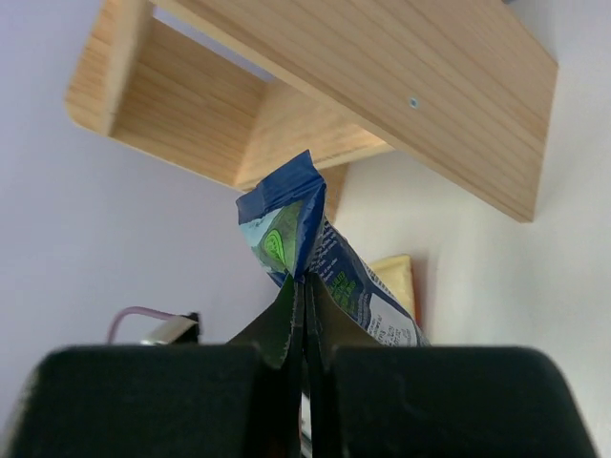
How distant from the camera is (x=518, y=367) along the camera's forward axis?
32 mm

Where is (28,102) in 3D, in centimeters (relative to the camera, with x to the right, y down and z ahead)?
(-45.7, -21.2, 60.1)

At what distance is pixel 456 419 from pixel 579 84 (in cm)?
51.1

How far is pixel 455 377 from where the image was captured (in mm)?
32

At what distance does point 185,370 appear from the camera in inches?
1.27

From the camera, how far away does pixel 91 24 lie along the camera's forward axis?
638 mm

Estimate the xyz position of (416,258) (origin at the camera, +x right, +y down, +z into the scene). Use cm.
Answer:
(15.2, 3.5, 53.0)

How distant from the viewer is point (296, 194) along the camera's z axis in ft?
0.46

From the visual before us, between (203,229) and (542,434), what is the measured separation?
2.494ft

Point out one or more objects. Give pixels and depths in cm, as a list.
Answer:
- pinched bag (281, 214): 14.5 cm
- shelf (363, 67): 28.3 cm

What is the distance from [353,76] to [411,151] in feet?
0.27

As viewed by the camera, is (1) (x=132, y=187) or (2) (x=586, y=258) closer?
(2) (x=586, y=258)

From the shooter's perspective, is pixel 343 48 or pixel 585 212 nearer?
pixel 343 48

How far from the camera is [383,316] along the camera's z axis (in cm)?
16.5

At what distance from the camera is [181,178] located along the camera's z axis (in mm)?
727

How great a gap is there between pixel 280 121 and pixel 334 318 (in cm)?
48.7

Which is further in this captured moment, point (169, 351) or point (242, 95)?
point (242, 95)

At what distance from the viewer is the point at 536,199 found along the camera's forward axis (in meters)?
0.41
